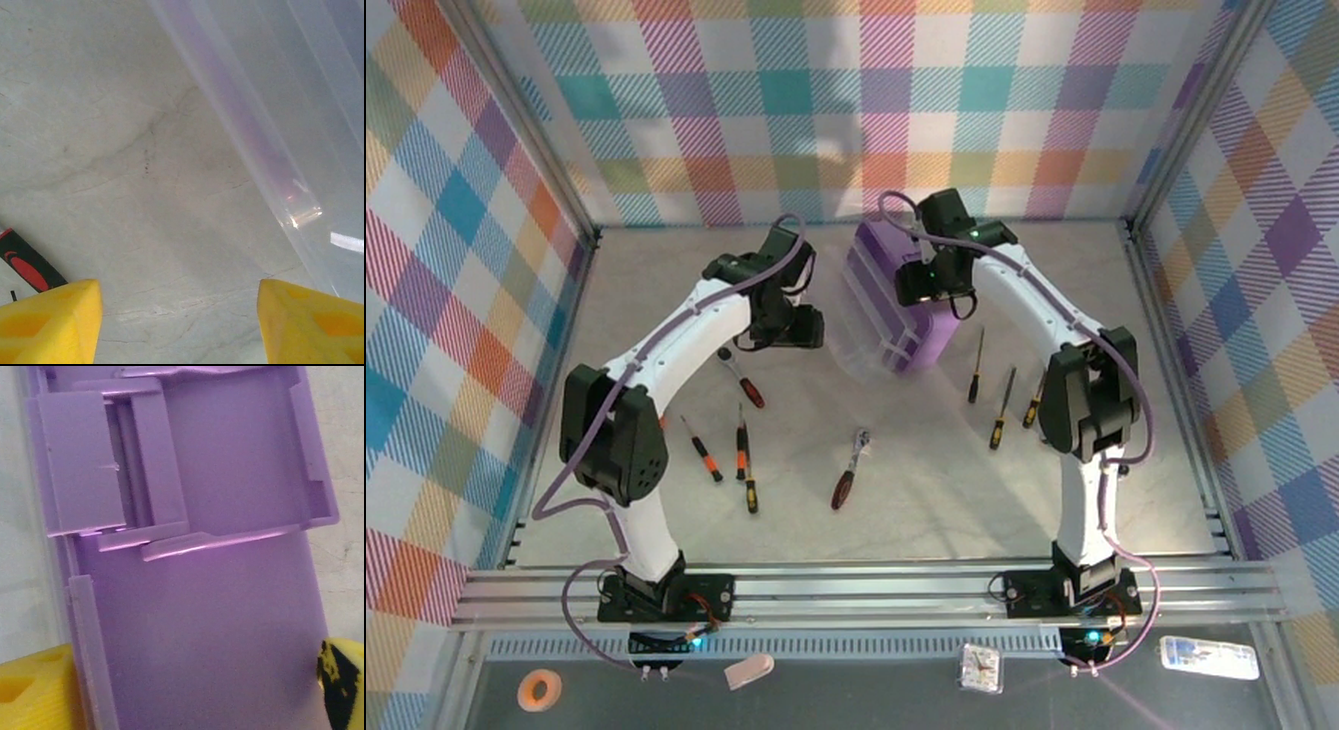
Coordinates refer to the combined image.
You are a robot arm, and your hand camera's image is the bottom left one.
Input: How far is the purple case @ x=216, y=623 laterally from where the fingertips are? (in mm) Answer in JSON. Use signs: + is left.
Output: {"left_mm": -2}
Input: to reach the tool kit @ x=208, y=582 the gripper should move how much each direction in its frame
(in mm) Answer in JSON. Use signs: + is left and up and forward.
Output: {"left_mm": 0, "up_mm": 22, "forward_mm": 5}
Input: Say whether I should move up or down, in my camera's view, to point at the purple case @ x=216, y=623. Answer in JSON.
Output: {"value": "up"}
